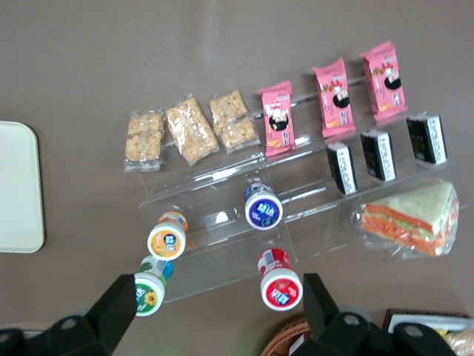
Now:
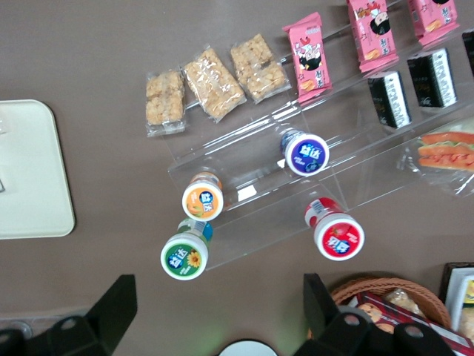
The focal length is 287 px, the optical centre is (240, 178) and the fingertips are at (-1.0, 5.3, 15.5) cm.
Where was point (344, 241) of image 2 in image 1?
[285, 294]
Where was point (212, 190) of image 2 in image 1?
[176, 234]
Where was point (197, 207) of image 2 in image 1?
[160, 247]
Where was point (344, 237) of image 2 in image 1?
[285, 291]
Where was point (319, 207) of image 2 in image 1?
[270, 258]
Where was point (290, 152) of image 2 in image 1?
[249, 208]
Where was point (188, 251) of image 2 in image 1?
[146, 290]
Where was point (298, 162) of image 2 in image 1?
[254, 217]
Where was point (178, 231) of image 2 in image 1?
[141, 269]
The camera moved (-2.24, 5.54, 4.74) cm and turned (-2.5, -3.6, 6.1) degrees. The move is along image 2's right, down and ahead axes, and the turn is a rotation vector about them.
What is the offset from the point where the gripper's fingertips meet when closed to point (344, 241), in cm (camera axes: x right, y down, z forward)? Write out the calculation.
In image 1: (285, 294)
Lens distortion: small
Without the rotation = (285, 294) rotated by (2.5, 3.6, -6.1) degrees = (314, 275)
Parallax in y = 275 - 241 = 34 px
Pixels from centre = 275 - 178 = 97 px
Depth = (focal length · move down - pixels from centre · move ahead) / parallax = (287 · 5.54 - 97 · 4.74) / 34 = (1589.98 - 459.78) / 34 = 1130.2 / 34 = 33.2 cm
Right of the camera = (x - centre x) · depth / focal length = (344 - 240) · 33.2 / 287 = 12.0 cm
Down from the camera = (y - centre y) · depth / focal length = (241 - 178) · 33.2 / 287 = 7.3 cm
From the fingertips = (right, down, depth) - fingertips = (12.0, 7.3, 33.2) - (-1.0, 5.3, 15.5) = (13.0, 2.0, 17.7) cm
Between the fingers? no
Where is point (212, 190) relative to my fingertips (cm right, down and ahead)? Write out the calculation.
In image 1: (176, 234)
Lens distortion: small
Without the rotation = (176, 234) rotated by (2.5, 3.6, -6.1) degrees = (201, 226)
Parallax in y = 226 - 190 = 36 px
Pixels from centre = 226 - 178 = 48 px
Depth = (focal length · move down - pixels from centre · move ahead) / parallax = (287 · 5.54 - 48 · 4.74) / 36 = (1589.98 - 227.52) / 36 = 1362.46 / 36 = 37.8 cm
Right of the camera = (x - centre x) · depth / focal length = (212 - 240) · 37.8 / 287 = -3.7 cm
Down from the camera = (y - centre y) · depth / focal length = (190 - 178) · 37.8 / 287 = 1.6 cm
From the fingertips = (right, down, depth) - fingertips = (-3.7, 1.6, 37.8) - (-1.0, 5.3, 15.5) = (-2.7, -3.7, 22.3) cm
Between the fingers? no
